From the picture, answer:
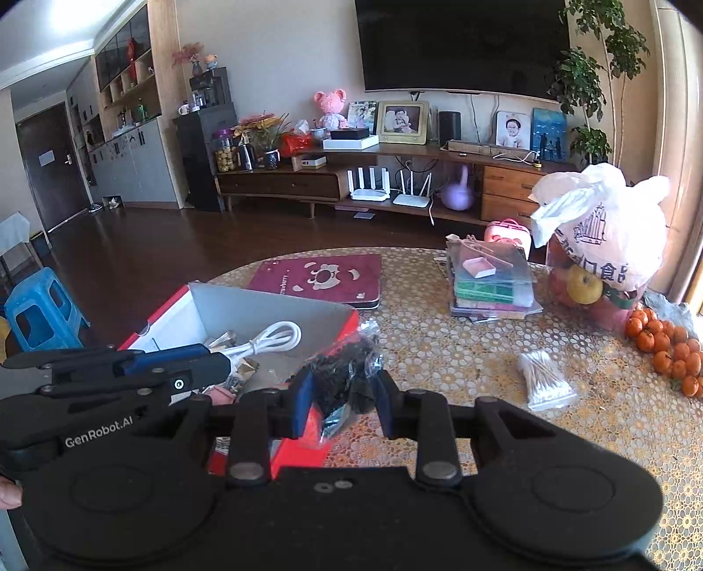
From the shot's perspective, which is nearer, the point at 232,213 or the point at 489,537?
the point at 489,537

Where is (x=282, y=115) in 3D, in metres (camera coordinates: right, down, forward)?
(-0.467, -1.378, 2.141)

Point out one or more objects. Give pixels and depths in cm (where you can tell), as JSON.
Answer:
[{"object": "maroon mat", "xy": [321, 277], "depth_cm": 60.9}, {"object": "cable", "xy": [268, 341]}, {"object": "gold lace cloth", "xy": [462, 347]}]

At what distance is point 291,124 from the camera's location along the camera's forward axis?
83.12 inches

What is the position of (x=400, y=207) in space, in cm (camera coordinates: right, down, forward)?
(31.9, -52.5, 179.9)

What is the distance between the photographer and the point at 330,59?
171.9 cm

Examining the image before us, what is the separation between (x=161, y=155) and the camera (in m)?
2.595

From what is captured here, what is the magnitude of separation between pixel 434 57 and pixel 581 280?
1.642 m

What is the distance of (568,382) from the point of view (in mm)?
366

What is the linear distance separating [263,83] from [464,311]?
7.951ft

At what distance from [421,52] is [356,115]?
2.047 ft

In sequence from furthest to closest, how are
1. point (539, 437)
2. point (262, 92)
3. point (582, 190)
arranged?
point (262, 92), point (582, 190), point (539, 437)

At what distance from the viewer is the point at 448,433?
0.071 m

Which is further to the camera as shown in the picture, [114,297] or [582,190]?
[114,297]

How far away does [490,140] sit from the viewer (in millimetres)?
1584

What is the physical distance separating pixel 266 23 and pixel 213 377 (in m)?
2.614

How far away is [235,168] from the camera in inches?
90.31

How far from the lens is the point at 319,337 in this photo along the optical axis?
0.423 metres
